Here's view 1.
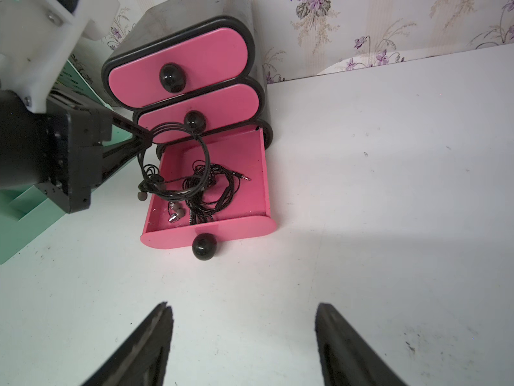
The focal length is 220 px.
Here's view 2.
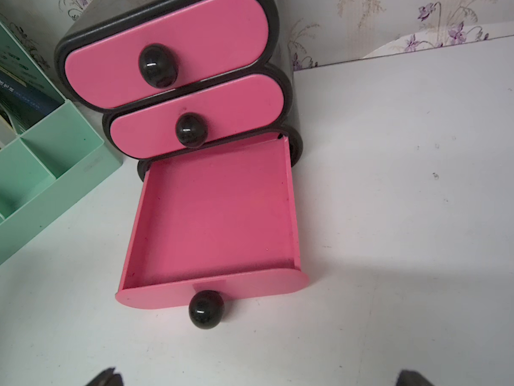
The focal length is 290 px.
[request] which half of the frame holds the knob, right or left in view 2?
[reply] left
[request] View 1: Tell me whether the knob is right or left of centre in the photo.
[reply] left
